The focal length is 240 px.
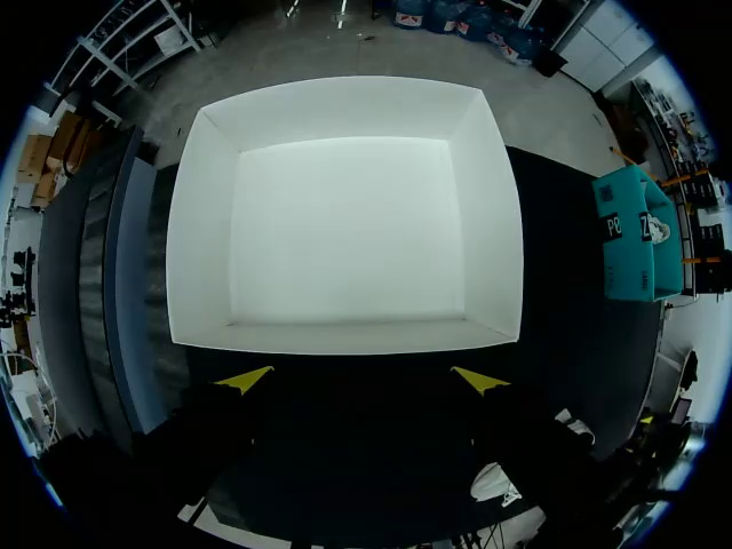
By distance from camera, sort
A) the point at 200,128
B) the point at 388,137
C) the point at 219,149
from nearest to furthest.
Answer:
the point at 200,128 → the point at 219,149 → the point at 388,137

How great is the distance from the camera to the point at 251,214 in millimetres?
346

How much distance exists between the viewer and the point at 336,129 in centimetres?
32.2

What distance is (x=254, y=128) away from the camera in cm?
28.8

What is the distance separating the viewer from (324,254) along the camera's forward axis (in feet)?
1.137

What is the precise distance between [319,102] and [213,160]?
0.174 meters

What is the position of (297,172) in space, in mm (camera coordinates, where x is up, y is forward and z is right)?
(172, 346, -104)

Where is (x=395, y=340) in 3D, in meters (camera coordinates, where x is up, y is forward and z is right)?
(-0.063, 0.248, 0.033)

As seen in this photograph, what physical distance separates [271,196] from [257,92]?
0.556ft

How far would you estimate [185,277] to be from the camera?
0.236 m

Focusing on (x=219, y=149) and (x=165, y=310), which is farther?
(x=165, y=310)

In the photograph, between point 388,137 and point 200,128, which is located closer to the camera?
point 200,128

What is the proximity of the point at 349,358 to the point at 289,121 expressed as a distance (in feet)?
1.204

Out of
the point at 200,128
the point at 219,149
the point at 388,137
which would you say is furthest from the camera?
the point at 388,137

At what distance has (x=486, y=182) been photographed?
0.256 m

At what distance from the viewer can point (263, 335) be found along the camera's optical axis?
275mm

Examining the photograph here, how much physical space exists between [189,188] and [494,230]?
38.0 centimetres

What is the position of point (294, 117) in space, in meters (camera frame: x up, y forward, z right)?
(0.235, 0.280, -0.099)

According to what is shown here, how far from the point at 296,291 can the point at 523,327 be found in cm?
38.2

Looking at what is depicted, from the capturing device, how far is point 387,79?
0.697ft

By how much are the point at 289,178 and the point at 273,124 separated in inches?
3.75

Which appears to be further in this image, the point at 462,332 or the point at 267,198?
the point at 267,198

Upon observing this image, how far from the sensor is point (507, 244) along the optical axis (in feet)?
0.749
